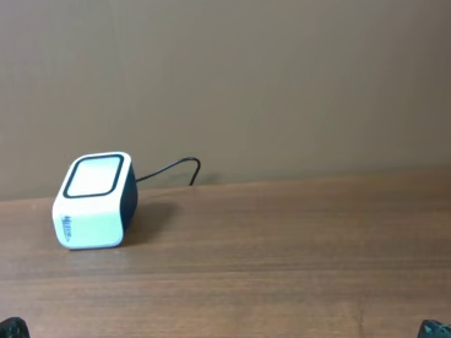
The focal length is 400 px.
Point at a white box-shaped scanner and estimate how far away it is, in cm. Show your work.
Pixel: (94, 206)
Opposite edges: (55, 200), (136, 200)
Span in pixels = 136 - 55 = 81 px
Real span: about 10.1 cm
Depth = focal length * real span / span in pixels = 400 * 10.1 / 81 = 49.9 cm
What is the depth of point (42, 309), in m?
0.411
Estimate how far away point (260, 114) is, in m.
0.606
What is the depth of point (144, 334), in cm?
35.9
